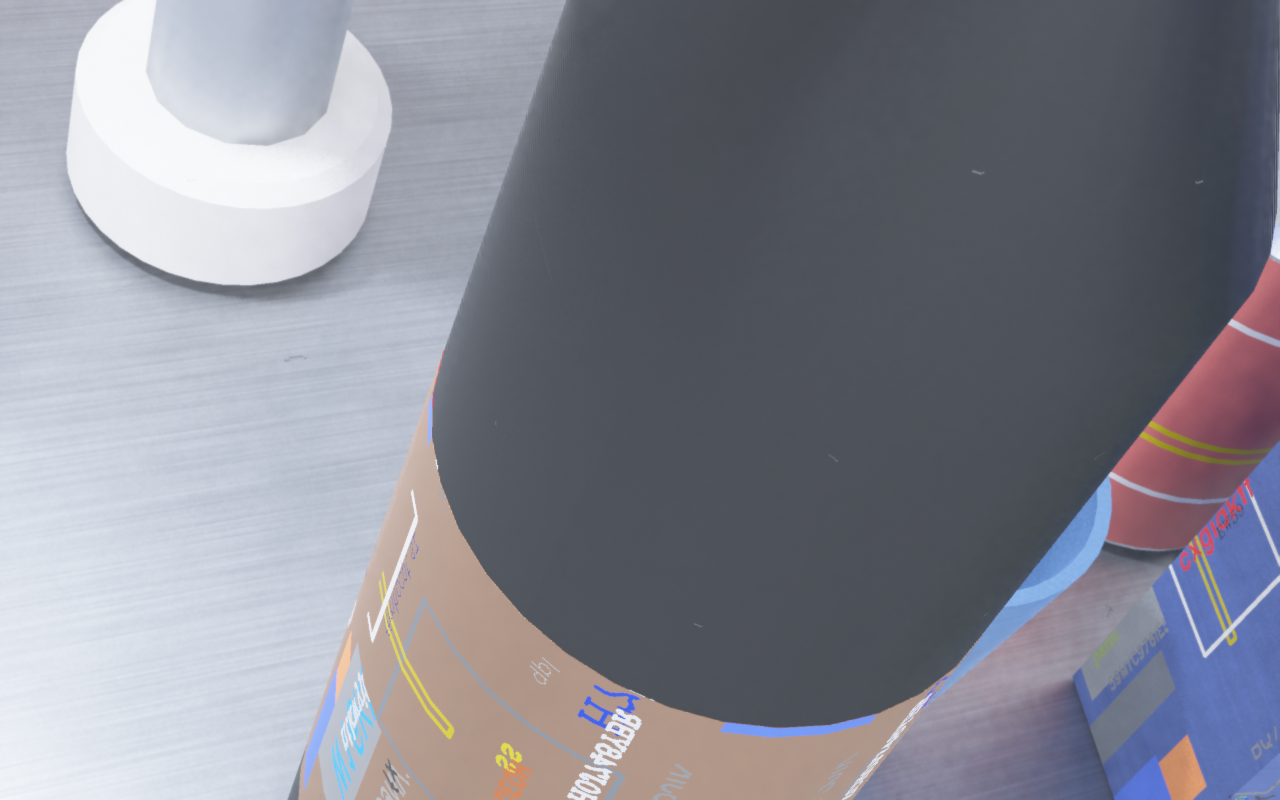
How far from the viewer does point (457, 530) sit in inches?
11.38

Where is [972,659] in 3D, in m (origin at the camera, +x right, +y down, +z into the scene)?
(0.066, 0.051, 0.422)

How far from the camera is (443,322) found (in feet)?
1.686

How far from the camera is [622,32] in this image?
233 millimetres

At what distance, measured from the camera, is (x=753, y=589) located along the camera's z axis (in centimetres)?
25.9

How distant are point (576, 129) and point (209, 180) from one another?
25.2 cm

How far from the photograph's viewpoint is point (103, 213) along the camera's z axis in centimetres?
49.1

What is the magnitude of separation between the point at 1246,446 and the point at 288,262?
227 mm

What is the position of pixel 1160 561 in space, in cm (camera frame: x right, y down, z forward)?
(13.0, 4.0, 53.4)

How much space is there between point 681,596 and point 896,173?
2.75 inches

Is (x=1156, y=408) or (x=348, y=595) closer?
(x=1156, y=408)

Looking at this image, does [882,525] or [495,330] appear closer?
[882,525]

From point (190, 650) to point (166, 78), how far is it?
128mm

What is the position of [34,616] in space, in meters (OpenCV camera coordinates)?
(-0.124, 0.044, 0.436)

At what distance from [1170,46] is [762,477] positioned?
0.216 ft

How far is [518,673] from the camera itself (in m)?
0.291

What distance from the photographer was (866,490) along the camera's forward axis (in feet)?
0.792

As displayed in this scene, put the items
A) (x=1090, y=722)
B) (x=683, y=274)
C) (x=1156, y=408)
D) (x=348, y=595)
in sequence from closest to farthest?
(x=683, y=274), (x=1156, y=408), (x=348, y=595), (x=1090, y=722)

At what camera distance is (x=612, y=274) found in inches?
9.39

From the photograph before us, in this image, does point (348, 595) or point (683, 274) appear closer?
point (683, 274)

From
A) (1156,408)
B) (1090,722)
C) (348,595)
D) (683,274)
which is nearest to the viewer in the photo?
(683,274)

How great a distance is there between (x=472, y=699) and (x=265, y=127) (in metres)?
0.213

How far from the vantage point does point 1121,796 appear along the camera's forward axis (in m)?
0.482
